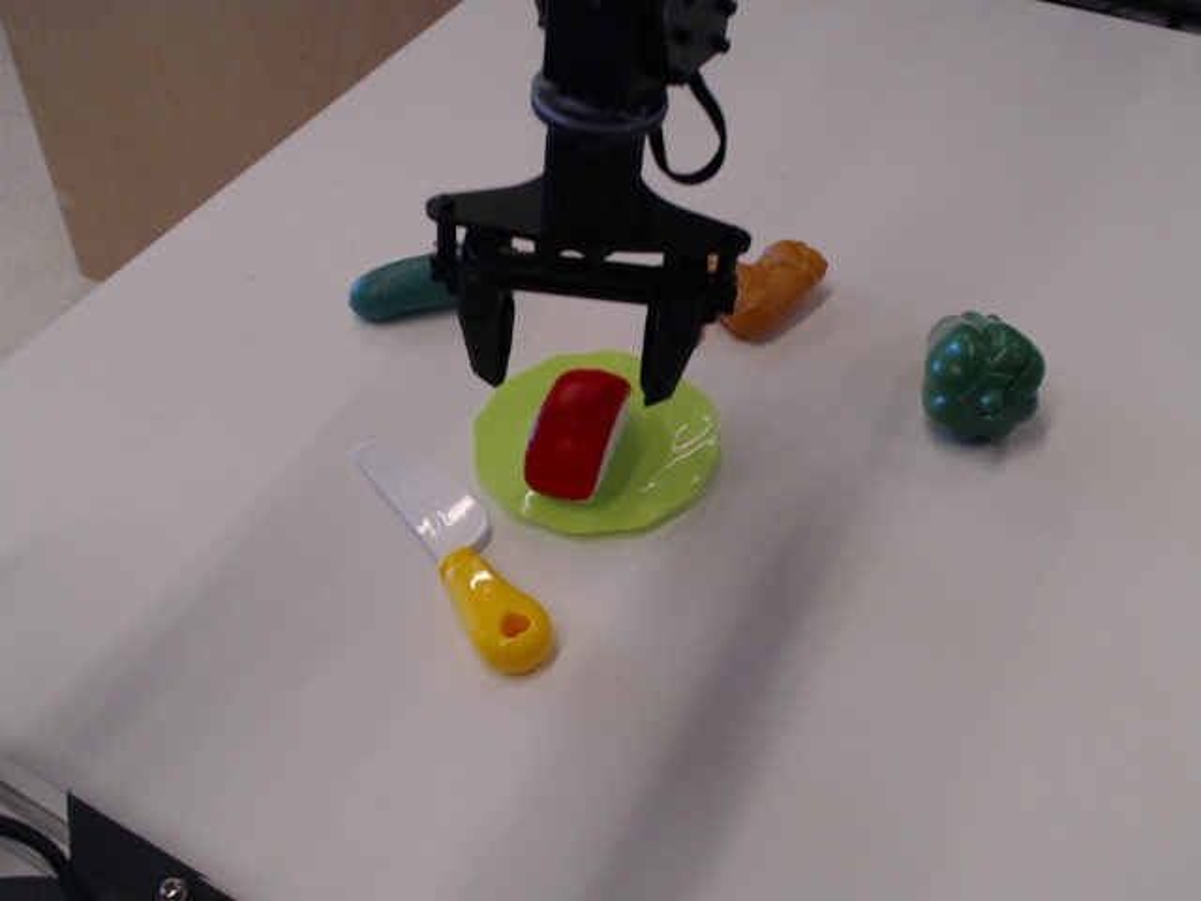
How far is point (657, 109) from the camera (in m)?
0.325
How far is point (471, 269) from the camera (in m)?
0.364
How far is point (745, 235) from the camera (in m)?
0.364
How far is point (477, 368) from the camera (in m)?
0.395
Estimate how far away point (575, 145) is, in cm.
33.0
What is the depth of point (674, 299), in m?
0.367
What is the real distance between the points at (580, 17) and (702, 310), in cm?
10.2
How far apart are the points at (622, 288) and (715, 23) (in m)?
0.089
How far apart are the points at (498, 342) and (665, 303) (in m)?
0.059
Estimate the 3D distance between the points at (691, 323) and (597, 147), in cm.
6.9
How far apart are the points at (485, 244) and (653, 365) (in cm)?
6.9
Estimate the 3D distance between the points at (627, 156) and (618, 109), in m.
0.018
